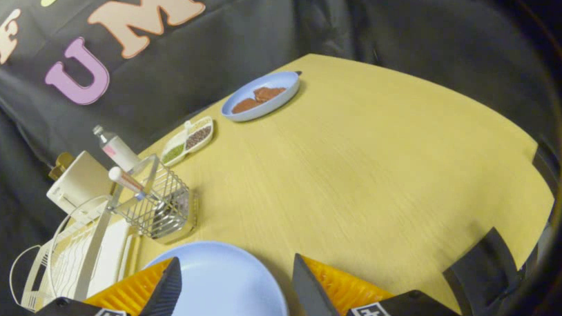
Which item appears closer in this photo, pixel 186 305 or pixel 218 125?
pixel 186 305

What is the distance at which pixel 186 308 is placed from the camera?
175 mm

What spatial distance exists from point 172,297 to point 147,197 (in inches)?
6.37

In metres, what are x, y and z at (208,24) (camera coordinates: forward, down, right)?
(0.686, -0.593, -0.240)

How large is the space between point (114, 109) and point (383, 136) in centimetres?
97.0

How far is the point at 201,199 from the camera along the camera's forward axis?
0.329 metres

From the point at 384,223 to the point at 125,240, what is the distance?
39.0 cm

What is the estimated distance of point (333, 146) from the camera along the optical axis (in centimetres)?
31.4

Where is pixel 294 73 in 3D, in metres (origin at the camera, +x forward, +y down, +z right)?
(0.518, -0.236, 0.040)

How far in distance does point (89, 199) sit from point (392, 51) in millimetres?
1186

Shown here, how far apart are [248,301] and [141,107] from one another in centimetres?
92.4

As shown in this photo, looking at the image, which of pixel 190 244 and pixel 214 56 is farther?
pixel 214 56

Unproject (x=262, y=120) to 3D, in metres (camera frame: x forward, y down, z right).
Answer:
(0.457, -0.089, -0.036)

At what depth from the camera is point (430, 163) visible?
0.732 ft

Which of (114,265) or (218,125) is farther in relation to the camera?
(218,125)

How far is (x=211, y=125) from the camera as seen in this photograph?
0.520m

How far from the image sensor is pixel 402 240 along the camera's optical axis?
17.2 centimetres

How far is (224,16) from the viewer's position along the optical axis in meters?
0.674

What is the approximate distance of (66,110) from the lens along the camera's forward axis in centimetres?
63.8

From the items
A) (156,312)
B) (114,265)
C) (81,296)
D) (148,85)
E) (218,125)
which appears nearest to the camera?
(156,312)

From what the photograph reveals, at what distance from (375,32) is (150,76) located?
919 mm

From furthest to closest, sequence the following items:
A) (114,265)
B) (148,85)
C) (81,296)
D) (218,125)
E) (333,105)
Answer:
(148,85) → (218,125) → (333,105) → (114,265) → (81,296)

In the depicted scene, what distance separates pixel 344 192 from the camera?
24.4cm
